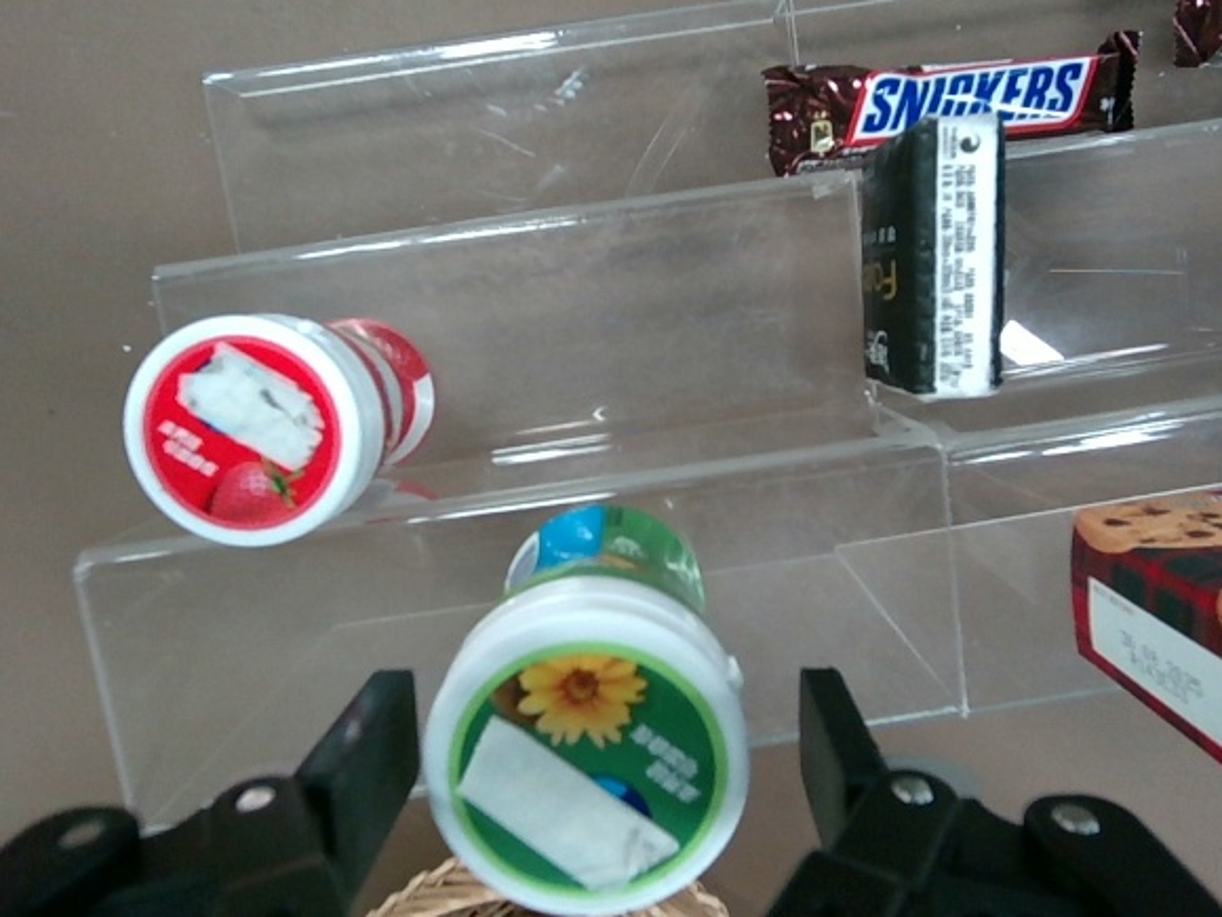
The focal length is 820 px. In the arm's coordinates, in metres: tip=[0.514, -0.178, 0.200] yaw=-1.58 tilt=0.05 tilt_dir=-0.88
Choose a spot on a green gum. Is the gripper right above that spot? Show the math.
Green gum: pixel (588, 736)
Going straight down, the gripper lands at: (610, 691)
Error right in the image ≈ -0.003 m
Error up in the image ≈ 0.003 m
Image right, in the arm's axes = (cos(yaw), sin(yaw)) = (cos(-1.58), sin(-1.58)) = (-0.009, -1.000)
Image up, in the arm's axes = (-sin(yaw), cos(yaw)) = (1.000, -0.009)
Move = error right × image right + error up × image up = -0.003 × (-0.009, -1.000) + 0.003 × (1.000, -0.009) = (0.003, 0.003) m
New position = tip + move = (0.514, -0.178) + (0.003, 0.003) = (0.517, -0.175) m
Distance to move = √(0.003² + 0.003²) = 0.004 m
Lined up (within 0.02 m)? 0.004 < 0.02, so yes
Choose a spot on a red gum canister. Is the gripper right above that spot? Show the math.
Red gum canister: pixel (264, 422)
Going straight down, the gripper lands at: (610, 691)
Error right in the image ≈ -0.079 m
Error up in the image ≈ 0.050 m
Image right, in the arm's axes = (cos(yaw), sin(yaw)) = (cos(-1.58), sin(-1.58)) = (-0.009, -1.000)
Image up, in the arm's axes = (-sin(yaw), cos(yaw)) = (1.000, -0.009)
Move = error right × image right + error up × image up = -0.079 × (-0.009, -1.000) + 0.050 × (1.000, -0.009) = (0.051, 0.079) m
New position = tip + move = (0.514, -0.178) + (0.051, 0.079) = (0.565, -0.099) m
Distance to move = √(0.051² + 0.079²) = 0.094 m
Lined up (within 0.02 m)? 0.094 ≥ 0.02, so no
